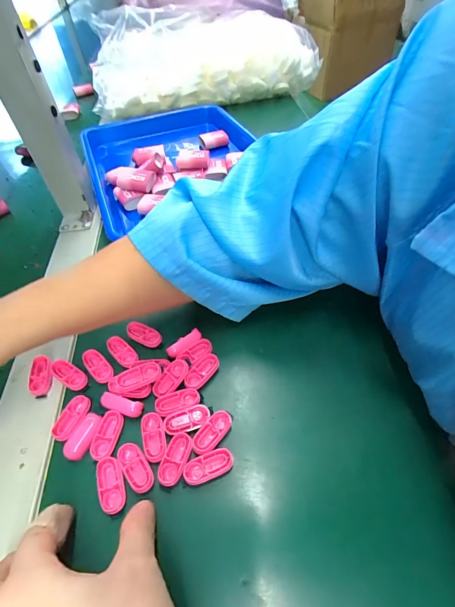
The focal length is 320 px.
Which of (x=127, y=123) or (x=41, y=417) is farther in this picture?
(x=127, y=123)

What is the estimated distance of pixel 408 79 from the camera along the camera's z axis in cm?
17.6

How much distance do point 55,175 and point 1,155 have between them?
804 millimetres

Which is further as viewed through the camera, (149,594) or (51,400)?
(51,400)

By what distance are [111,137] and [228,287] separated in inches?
17.06

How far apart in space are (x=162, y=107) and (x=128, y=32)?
0.460 meters

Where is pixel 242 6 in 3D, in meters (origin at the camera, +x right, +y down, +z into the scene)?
(0.049, -0.964, 1.053)

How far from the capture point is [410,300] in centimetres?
22.1

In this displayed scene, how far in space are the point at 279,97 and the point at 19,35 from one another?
1.734 ft

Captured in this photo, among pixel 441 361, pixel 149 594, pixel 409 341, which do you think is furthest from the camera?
pixel 409 341

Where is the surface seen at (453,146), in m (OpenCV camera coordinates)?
(0.115, -0.080, 0.165)

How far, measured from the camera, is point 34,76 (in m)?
0.315

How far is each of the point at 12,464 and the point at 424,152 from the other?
330 millimetres

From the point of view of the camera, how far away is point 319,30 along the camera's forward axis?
7.220ft

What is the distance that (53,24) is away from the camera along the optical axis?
5.866 feet

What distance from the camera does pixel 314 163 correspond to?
0.654 feet

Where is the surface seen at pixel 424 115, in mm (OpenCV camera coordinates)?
(104, -99, 170)

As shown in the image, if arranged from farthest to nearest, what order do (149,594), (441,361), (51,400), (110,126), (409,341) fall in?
(110,126) → (51,400) → (409,341) → (441,361) → (149,594)

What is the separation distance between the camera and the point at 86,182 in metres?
0.411

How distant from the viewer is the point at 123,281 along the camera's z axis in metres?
0.235

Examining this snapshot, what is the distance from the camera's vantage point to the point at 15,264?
1.395 ft

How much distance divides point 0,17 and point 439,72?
1.098ft

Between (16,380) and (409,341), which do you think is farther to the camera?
(16,380)
